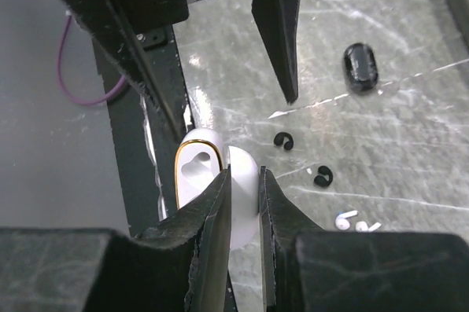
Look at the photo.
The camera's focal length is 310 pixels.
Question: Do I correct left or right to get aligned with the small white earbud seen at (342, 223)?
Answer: right

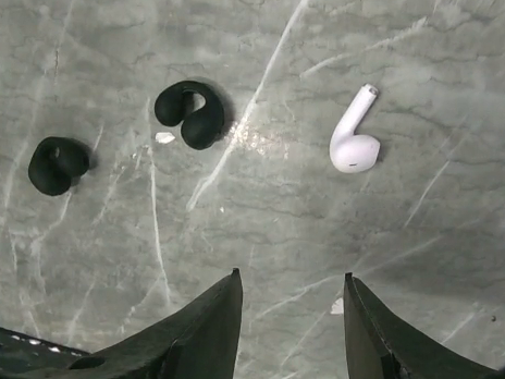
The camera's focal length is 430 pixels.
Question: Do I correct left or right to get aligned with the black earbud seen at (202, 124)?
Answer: left

